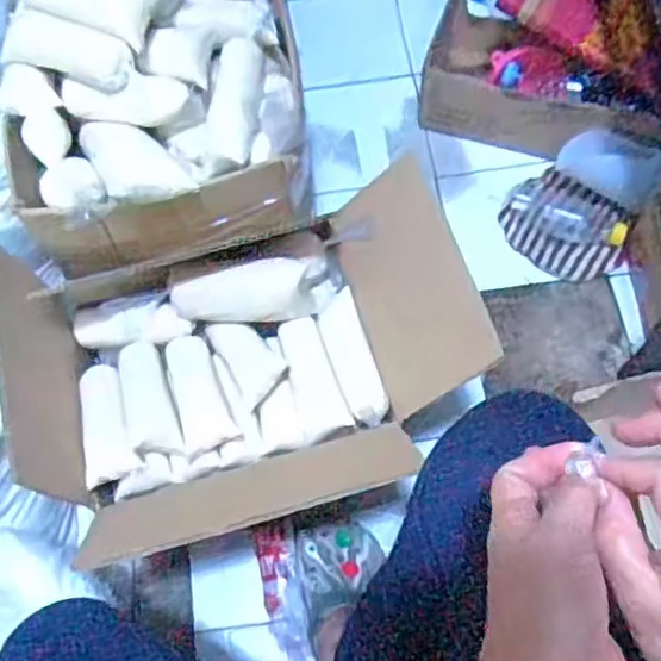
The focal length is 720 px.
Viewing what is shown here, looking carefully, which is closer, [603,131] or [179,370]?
[179,370]

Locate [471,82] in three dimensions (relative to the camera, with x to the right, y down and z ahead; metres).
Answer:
(0.198, -0.349, 1.059)

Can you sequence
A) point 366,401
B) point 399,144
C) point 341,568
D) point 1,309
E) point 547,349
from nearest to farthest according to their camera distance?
point 1,309 → point 366,401 → point 341,568 → point 547,349 → point 399,144

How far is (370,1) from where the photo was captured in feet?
4.19

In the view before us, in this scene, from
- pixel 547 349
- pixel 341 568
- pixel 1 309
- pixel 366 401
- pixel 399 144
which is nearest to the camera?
pixel 1 309

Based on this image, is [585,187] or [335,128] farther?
[335,128]

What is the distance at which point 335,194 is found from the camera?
1.06 meters

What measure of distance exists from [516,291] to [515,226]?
0.11m

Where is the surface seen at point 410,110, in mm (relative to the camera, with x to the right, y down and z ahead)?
(122, -336, 1143)

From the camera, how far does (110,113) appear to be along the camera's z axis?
744 mm

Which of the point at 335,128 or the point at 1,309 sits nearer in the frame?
the point at 1,309

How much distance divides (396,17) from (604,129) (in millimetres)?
443

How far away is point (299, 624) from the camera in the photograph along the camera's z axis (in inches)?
31.05

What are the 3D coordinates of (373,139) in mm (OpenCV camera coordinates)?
(64, -286, 1120)

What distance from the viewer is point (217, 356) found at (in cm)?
77.9

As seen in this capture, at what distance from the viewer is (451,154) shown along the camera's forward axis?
110.4 cm

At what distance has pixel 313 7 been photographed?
1.29 metres

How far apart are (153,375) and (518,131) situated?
636mm

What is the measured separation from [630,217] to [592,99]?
0.17m

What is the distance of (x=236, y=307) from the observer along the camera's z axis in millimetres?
791

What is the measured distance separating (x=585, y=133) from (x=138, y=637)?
0.86 meters

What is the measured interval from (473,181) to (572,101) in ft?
0.53

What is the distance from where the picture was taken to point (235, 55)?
2.479ft
